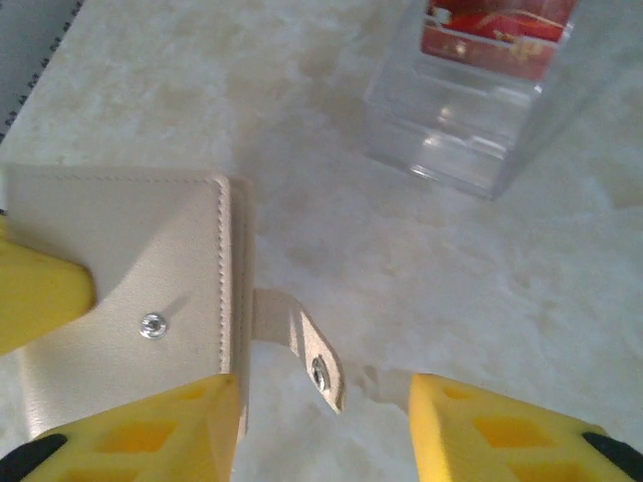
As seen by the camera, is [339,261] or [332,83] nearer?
[339,261]

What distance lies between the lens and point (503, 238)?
10.45 inches

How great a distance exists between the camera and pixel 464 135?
293 millimetres

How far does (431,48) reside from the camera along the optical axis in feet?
0.914

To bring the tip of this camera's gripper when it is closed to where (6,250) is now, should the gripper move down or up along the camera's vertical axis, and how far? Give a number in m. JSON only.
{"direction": "up", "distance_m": 0.034}

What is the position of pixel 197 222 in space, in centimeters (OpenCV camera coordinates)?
(-3.9, -0.7, 12.4)

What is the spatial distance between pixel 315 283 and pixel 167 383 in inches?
6.75

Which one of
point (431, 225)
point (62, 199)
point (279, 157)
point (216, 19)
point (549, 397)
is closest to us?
point (62, 199)

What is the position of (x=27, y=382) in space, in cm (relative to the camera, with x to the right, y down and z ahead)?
(-10.3, 4.8, 13.7)

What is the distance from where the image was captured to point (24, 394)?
13.8 centimetres

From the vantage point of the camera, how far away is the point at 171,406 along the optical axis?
7.4 cm

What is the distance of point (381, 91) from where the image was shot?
325mm

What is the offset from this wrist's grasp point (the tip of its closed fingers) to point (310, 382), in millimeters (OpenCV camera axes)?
(-8, 61, 184)

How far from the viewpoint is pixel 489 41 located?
0.251 metres

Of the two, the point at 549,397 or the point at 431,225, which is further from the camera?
the point at 431,225

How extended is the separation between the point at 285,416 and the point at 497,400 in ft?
0.747

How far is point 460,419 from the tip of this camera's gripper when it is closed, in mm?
35

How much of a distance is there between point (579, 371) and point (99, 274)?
25.7 centimetres

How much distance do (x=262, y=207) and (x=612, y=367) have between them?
262mm

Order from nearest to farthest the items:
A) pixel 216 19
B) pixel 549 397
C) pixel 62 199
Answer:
pixel 62 199
pixel 549 397
pixel 216 19

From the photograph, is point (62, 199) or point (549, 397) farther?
point (549, 397)

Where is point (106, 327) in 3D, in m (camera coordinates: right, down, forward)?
(-0.072, 0.028, 0.132)

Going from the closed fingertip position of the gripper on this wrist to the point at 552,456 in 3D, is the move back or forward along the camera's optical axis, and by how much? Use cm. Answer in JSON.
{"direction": "back", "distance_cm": 3.5}

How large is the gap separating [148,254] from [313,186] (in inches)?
8.08

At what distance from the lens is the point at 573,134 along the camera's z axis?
27.0 centimetres

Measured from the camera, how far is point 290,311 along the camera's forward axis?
148 mm

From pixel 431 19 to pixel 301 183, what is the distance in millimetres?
149
